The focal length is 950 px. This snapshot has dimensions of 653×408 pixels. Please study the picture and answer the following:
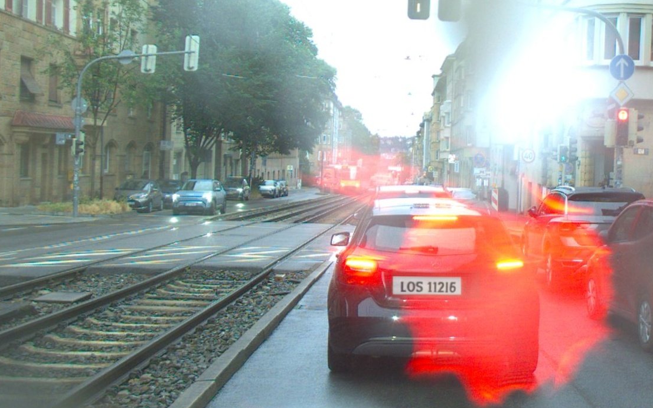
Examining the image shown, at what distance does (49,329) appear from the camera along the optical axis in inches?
413

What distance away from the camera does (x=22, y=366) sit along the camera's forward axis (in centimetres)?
882

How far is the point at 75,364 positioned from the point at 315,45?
2808 inches

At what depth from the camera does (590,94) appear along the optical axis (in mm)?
33693

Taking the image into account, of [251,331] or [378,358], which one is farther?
[251,331]

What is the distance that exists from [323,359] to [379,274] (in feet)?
4.79

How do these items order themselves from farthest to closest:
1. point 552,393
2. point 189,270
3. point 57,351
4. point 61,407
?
1. point 189,270
2. point 57,351
3. point 552,393
4. point 61,407

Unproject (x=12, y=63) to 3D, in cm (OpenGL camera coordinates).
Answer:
(-1282, 550, -4066)

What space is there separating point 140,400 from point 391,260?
6.95 ft

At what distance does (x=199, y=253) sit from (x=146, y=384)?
12.3m

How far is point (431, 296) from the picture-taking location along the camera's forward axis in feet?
24.6

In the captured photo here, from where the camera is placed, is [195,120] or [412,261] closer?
[412,261]

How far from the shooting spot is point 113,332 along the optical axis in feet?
36.0

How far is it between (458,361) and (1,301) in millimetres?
7077

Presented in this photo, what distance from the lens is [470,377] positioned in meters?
7.53

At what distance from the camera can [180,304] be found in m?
13.2

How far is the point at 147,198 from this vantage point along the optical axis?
45044 millimetres

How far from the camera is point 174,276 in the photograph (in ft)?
53.5

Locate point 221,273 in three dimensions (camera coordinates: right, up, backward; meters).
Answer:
(-1.81, -1.15, -16.85)

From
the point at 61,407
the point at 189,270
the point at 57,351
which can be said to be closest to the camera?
the point at 61,407

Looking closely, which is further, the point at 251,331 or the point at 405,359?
the point at 251,331

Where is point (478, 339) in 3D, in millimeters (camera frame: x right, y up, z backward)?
(1195, -1016, -7449)

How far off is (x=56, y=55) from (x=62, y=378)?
3955 cm
